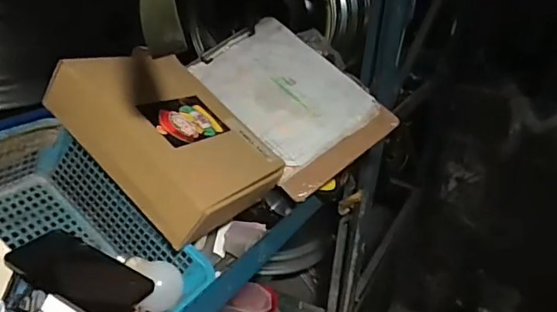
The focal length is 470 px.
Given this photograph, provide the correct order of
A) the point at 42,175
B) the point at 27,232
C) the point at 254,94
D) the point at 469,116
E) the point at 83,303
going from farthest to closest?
the point at 469,116
the point at 254,94
the point at 83,303
the point at 42,175
the point at 27,232

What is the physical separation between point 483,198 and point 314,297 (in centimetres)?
96.4

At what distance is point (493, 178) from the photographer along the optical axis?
212.8 centimetres

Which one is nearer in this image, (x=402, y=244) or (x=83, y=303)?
(x=83, y=303)

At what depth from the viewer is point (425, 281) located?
248.4 centimetres

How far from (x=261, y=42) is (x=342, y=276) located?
0.626m

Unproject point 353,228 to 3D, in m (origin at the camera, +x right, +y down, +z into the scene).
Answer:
(0.175, 0.169, 1.111)

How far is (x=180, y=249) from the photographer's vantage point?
0.579 meters

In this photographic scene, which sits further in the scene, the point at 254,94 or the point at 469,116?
the point at 469,116

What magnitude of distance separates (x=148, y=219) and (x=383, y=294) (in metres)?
1.729

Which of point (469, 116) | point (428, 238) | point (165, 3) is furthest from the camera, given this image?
point (428, 238)

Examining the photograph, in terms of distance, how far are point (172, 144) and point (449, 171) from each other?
5.987ft

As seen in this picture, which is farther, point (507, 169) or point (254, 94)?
point (507, 169)

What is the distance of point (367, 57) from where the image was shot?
3.218 ft

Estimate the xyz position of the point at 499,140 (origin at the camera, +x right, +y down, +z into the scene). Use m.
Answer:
(0.947, -0.065, 2.034)

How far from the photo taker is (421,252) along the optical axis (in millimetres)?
2416

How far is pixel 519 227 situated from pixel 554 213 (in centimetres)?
16.9

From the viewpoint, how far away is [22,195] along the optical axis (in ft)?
2.050

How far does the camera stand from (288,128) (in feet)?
2.636

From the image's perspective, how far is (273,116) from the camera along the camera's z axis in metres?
0.823

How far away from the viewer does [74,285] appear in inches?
28.77

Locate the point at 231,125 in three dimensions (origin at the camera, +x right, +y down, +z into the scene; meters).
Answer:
(-0.071, -0.046, 0.715)

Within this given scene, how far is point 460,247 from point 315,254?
106.8cm
